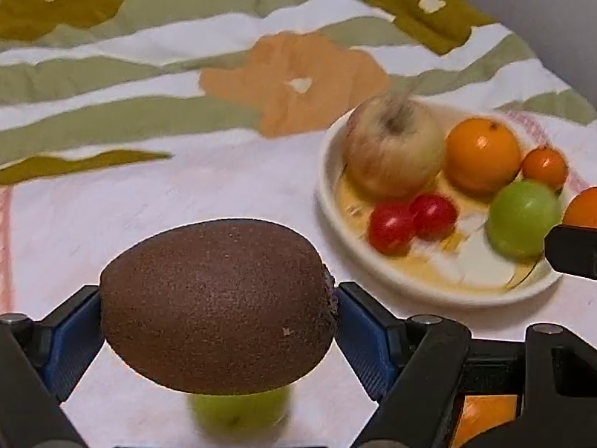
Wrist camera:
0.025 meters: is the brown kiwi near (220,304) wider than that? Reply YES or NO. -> YES
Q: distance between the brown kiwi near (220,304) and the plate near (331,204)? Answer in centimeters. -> 23.0
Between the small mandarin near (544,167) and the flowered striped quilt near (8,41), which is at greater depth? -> flowered striped quilt
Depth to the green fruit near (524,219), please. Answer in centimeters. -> 32.9
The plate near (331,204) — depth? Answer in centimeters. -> 34.8
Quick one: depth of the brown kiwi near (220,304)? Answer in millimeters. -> 130
